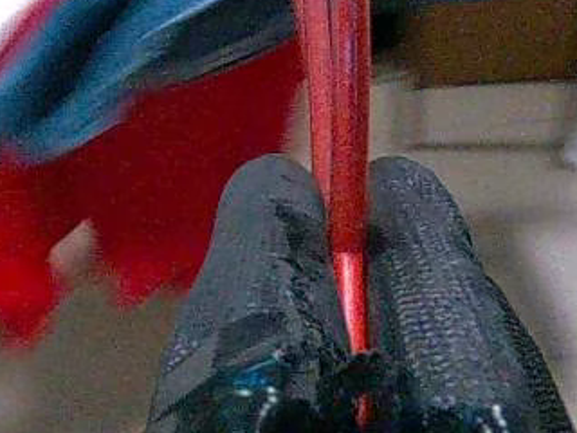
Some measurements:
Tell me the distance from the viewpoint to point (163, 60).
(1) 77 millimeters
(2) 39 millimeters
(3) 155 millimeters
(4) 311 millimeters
(4) 311 millimeters

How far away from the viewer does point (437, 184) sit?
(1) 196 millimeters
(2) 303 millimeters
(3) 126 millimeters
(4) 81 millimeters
(4) 81 millimeters

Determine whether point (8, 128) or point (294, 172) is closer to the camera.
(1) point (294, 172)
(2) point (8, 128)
(1) point (294, 172)

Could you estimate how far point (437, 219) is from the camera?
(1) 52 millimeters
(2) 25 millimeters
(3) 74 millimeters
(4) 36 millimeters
(3) 74 millimeters

